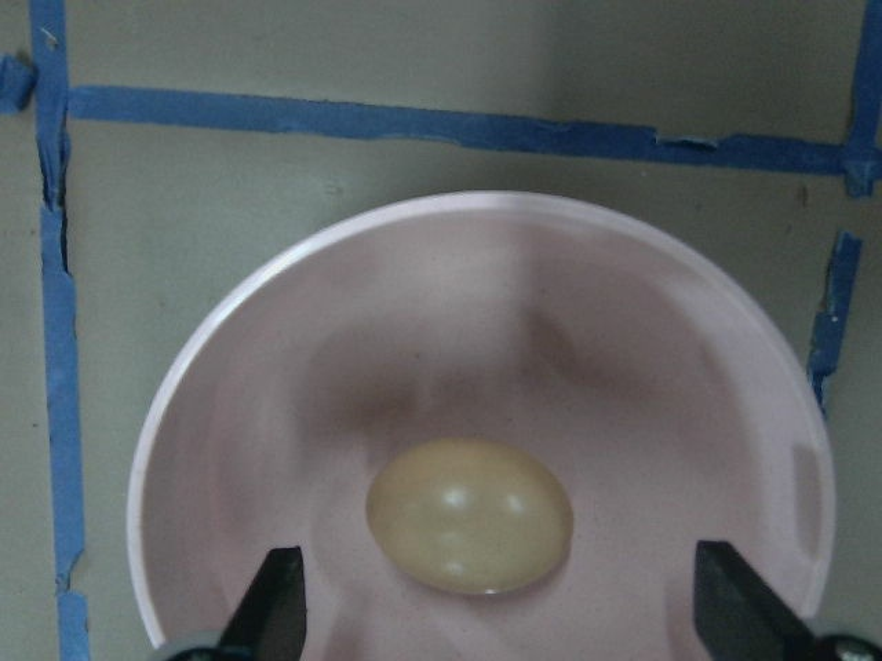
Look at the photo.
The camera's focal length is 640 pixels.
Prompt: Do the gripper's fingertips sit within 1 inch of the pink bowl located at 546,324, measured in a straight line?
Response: nope

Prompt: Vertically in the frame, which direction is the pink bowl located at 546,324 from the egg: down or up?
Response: up

